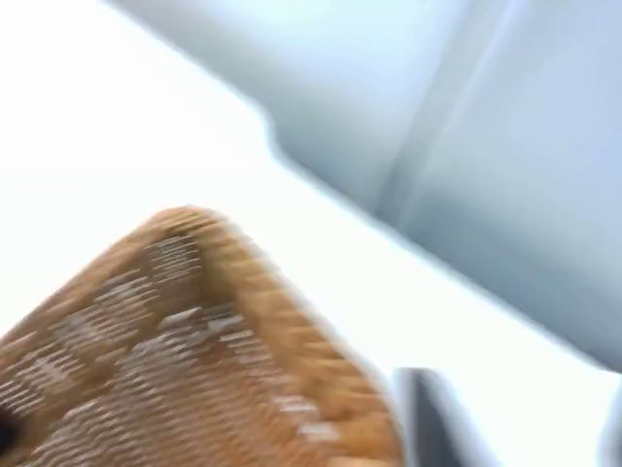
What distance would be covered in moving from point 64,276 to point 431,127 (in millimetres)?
313

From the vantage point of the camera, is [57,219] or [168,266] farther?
[57,219]

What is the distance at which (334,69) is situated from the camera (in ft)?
1.63

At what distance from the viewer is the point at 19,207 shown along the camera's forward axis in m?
0.49

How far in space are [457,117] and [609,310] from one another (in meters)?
0.20

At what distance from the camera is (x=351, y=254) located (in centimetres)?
50.1

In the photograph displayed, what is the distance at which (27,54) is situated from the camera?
553 mm

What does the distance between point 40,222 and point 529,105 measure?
387mm

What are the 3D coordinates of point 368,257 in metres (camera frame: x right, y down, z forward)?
(0.050, 0.006, 0.501)

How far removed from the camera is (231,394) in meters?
0.42

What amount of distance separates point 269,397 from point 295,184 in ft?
0.64

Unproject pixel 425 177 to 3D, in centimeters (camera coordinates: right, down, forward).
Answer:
(9.8, -6.2, 50.4)

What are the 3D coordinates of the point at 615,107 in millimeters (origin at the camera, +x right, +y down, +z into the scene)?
(203, -95, 397)

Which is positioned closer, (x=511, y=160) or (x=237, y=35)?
(x=511, y=160)

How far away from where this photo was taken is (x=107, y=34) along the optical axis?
0.58 meters

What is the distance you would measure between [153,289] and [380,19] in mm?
265

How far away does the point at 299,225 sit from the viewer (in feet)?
1.67

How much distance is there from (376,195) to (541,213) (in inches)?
5.95

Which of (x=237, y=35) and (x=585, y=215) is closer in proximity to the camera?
(x=585, y=215)

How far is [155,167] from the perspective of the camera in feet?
1.69

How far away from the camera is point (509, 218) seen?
47.8 cm
